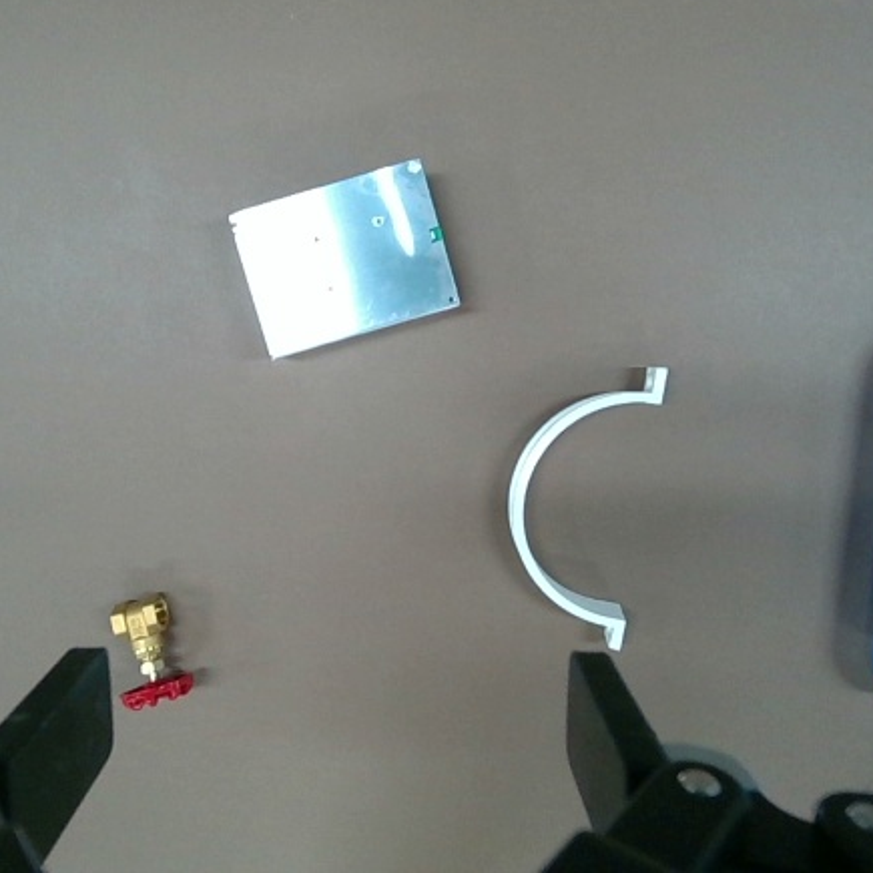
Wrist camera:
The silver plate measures 13 cm across.
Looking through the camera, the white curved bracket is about 54 cm away.
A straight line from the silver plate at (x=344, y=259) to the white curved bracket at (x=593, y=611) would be 30 cm long.
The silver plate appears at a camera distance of 51 cm.
